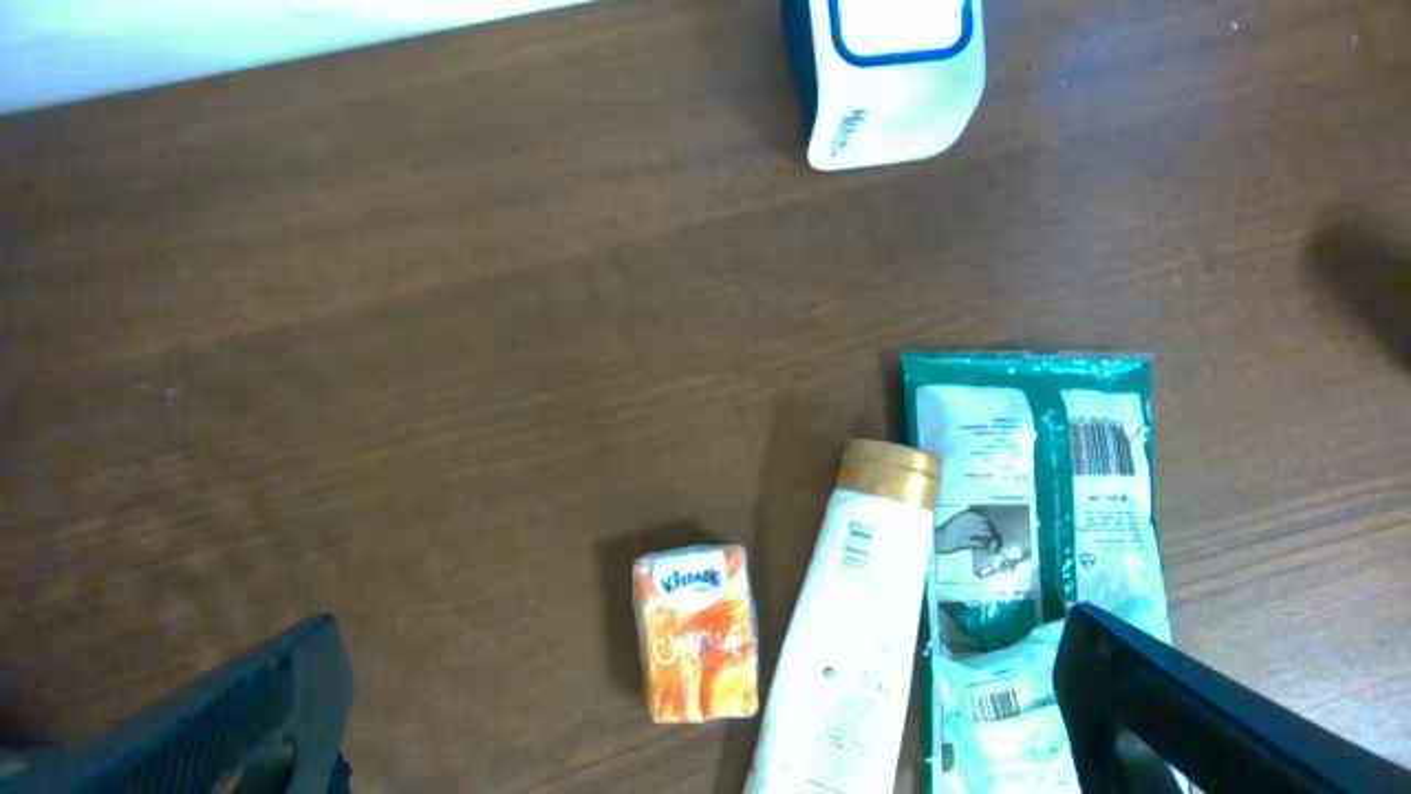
What is the position of the barcode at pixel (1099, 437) expressed in the camera frame? Axes: x right, y down, z forward. Answer in millimeters. 207, 21, 377
